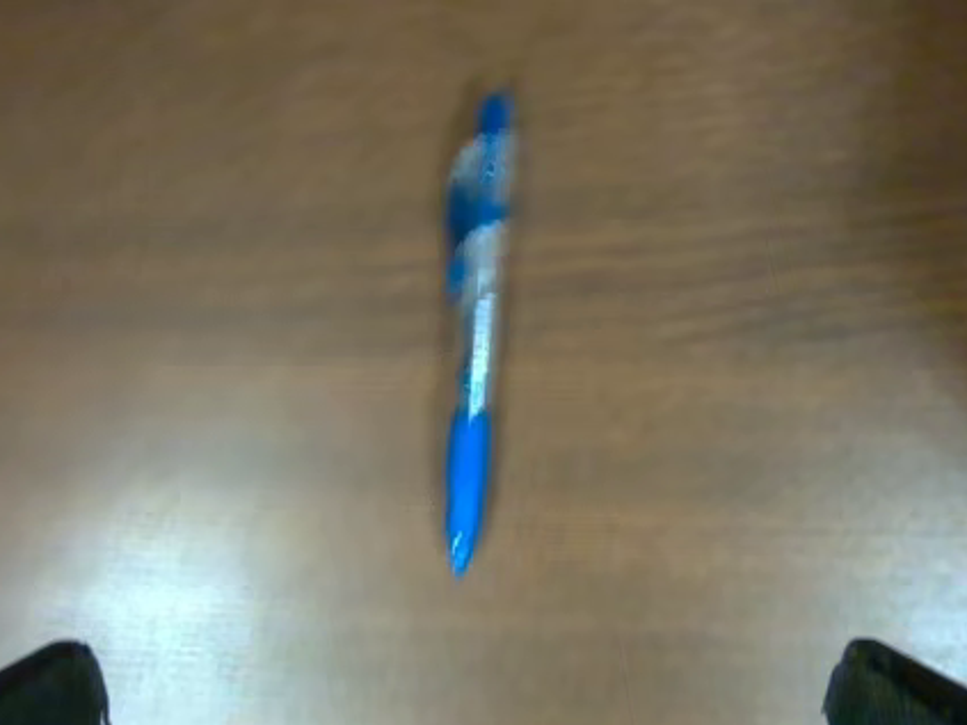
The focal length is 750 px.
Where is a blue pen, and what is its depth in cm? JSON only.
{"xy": [481, 179], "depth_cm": 20.0}
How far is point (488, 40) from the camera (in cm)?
19.5
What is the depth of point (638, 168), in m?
0.200
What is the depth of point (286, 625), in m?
0.273
